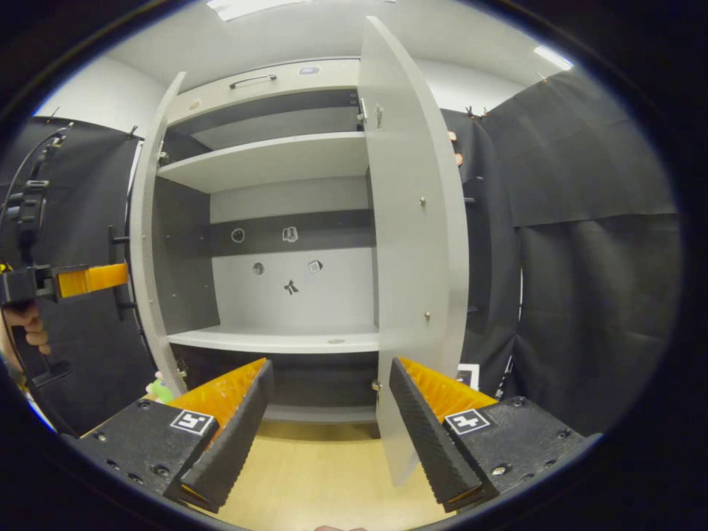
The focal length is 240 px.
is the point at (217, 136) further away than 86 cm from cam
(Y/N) N
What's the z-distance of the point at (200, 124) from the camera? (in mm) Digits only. 404
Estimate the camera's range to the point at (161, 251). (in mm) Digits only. 419
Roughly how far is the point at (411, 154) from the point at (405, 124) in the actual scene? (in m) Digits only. 0.035
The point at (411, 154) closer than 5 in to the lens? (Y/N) N
